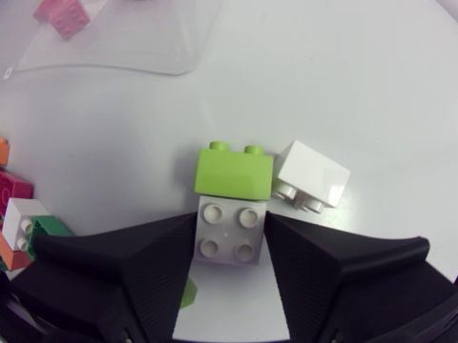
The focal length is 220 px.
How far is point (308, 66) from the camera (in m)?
0.135
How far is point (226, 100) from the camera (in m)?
0.128
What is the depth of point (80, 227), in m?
0.110
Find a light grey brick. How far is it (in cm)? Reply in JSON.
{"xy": [229, 232], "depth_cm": 11.2}
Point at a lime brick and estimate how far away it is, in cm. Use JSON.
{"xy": [235, 171], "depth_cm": 8.9}
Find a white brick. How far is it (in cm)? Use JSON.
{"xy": [312, 176], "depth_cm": 9.0}
